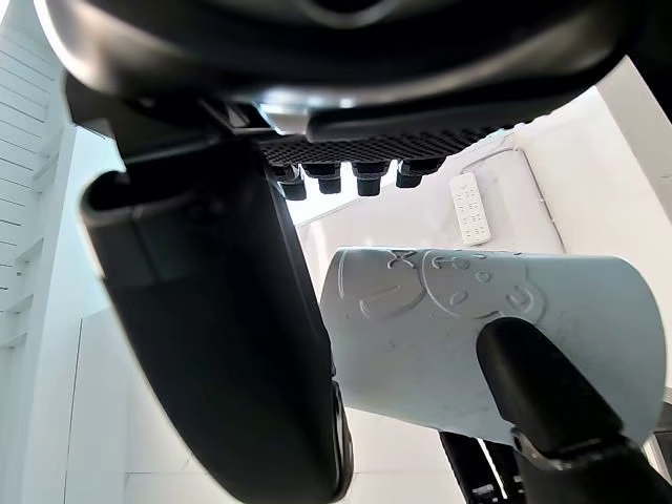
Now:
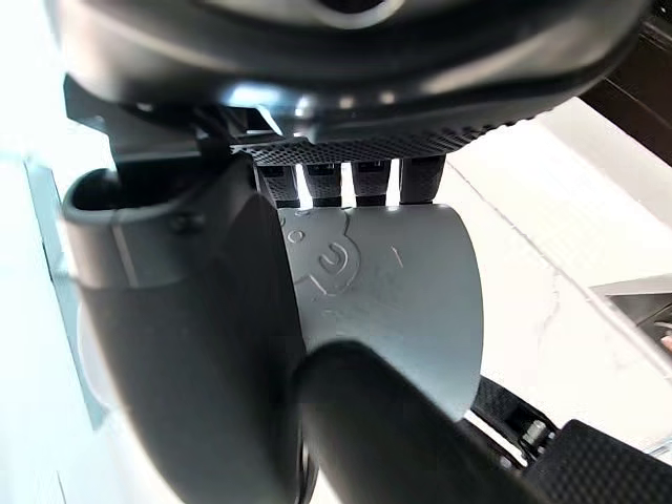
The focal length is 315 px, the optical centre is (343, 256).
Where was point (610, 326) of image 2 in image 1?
hidden
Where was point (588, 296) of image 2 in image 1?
hidden
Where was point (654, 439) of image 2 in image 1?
out of view
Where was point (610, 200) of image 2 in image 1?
out of view
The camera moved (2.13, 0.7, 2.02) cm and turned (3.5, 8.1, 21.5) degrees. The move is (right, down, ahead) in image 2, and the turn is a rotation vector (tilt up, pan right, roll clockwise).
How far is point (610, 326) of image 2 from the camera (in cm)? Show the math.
In image 1: hidden, so can't triangulate
Estimated depth ≈ 72.5 cm
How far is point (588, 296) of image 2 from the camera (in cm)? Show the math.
In image 1: hidden, so can't triangulate
Estimated depth ≈ 73.4 cm
